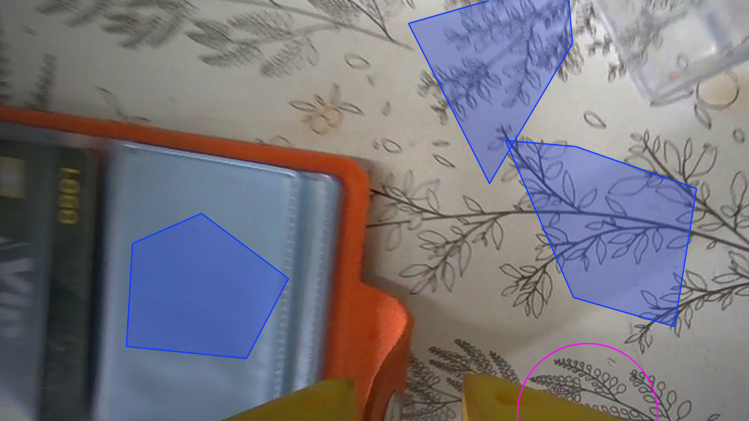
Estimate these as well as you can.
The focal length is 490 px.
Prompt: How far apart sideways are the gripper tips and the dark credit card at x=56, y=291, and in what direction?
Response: Left by 3.8 inches

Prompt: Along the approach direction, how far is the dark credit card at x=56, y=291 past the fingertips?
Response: 1.7 inches

